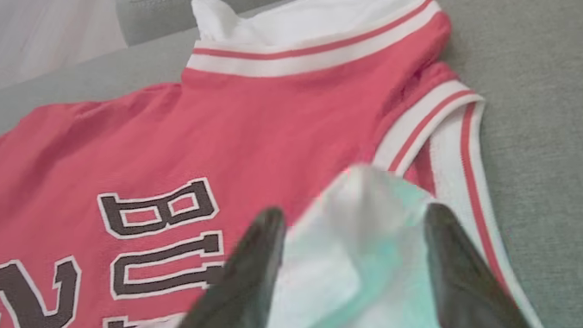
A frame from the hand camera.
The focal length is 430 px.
Input: Relative to the camera, is pixel x=287, y=22 nearer than pixel x=484, y=324? (yes/no)
Output: no
Input: Give an estimate of the distance between pixel x=136, y=160 and pixel x=38, y=217. Give it in centimetres. Just the number.
Output: 6.7
Input: Which has the larger distance to the camera, pixel x=77, y=318 or pixel x=136, y=160?
Output: pixel x=136, y=160
